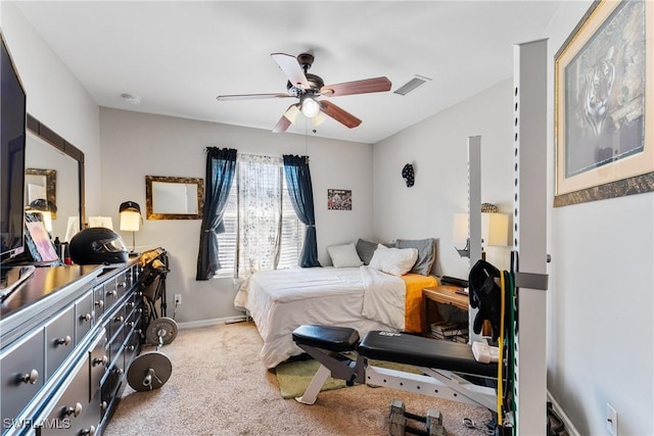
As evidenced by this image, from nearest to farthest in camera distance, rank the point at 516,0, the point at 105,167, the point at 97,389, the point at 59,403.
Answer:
the point at 59,403 → the point at 97,389 → the point at 516,0 → the point at 105,167

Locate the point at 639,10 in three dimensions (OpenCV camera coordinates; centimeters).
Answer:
(127, -84, 117)

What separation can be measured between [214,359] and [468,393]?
221 centimetres

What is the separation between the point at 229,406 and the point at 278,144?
326 centimetres

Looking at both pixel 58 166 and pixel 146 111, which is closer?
pixel 58 166

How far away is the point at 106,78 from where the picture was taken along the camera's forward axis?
8.68ft

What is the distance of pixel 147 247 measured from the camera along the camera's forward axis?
3498mm

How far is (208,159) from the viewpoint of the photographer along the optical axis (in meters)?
3.77

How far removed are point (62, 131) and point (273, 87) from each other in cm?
180

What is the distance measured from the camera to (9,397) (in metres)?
0.76

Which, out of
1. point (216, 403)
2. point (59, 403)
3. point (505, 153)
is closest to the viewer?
point (59, 403)

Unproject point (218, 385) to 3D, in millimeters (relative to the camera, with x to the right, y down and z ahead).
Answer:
(-873, 1344, 2309)

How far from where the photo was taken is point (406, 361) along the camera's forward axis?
1730mm

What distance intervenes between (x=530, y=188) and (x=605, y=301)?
35.0 inches

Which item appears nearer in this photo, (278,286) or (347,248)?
(278,286)

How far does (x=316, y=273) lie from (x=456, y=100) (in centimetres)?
260

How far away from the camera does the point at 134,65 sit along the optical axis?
2.44 m

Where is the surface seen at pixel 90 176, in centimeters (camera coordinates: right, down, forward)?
(-248, -44, 301)

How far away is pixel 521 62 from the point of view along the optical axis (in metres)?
1.01

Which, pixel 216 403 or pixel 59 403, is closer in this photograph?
pixel 59 403

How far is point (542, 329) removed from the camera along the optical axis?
1.02m

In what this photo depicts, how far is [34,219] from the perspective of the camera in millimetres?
1851

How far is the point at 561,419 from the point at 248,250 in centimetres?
345
